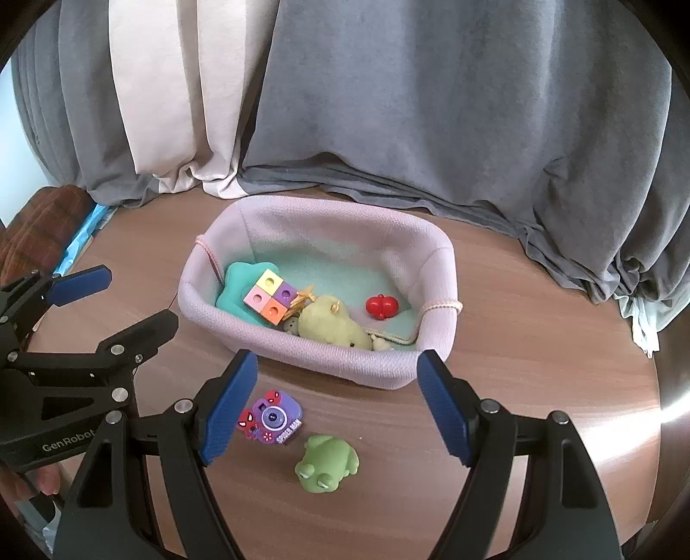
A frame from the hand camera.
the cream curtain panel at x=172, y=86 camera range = 10 inches
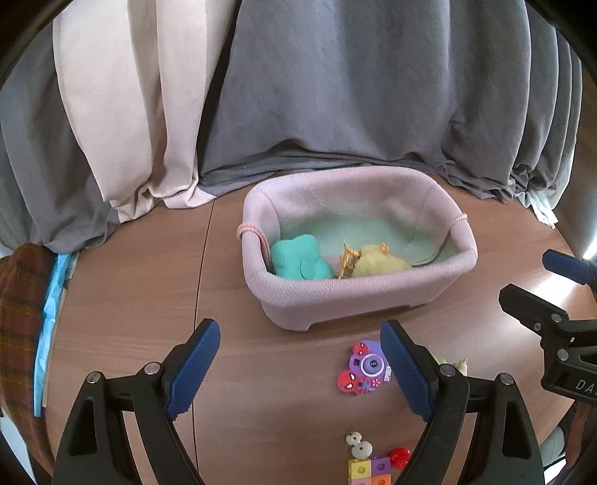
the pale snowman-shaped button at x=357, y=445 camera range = 6 inches
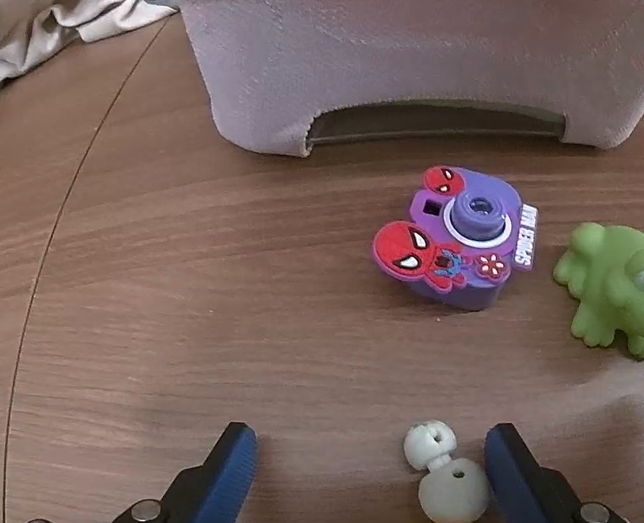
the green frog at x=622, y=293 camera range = 4 inches
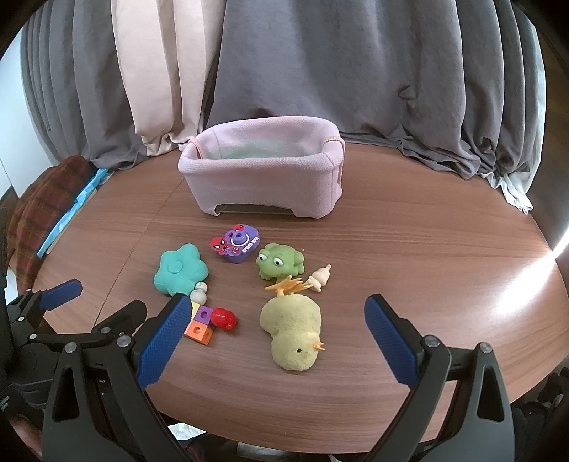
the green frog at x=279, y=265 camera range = 10 inches
